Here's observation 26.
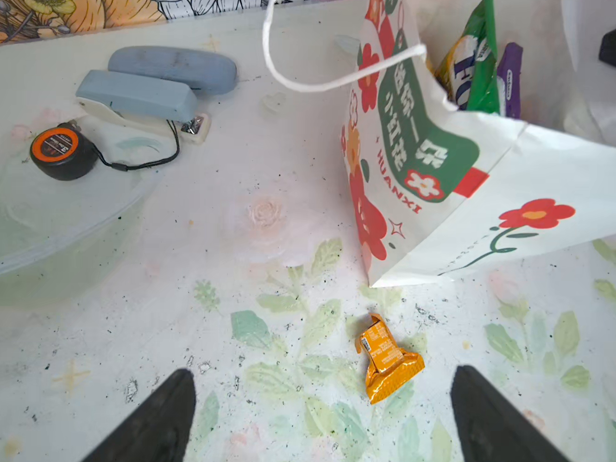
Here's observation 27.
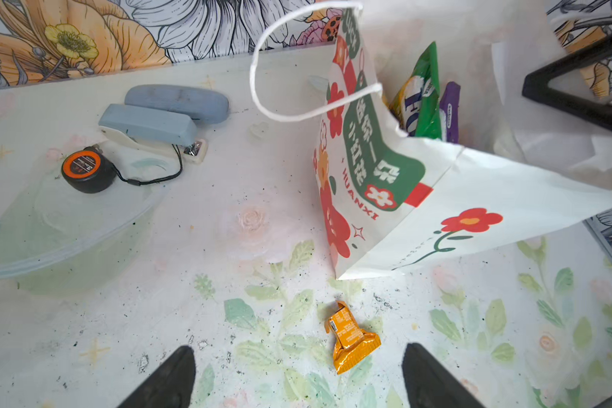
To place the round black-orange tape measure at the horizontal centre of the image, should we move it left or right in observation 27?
Right
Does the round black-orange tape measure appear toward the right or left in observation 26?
Left
